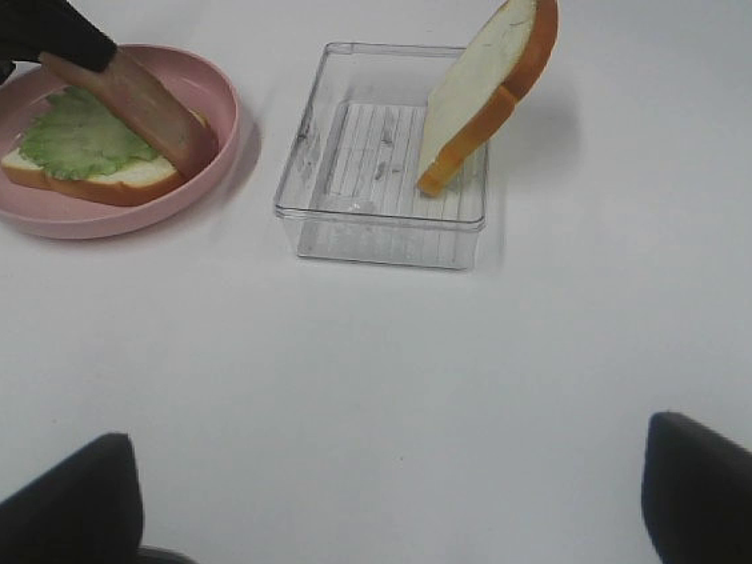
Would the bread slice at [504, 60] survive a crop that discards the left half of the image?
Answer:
Yes.
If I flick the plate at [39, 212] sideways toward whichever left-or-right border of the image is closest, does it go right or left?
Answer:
Left.
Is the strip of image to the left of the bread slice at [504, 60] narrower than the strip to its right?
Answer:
No.
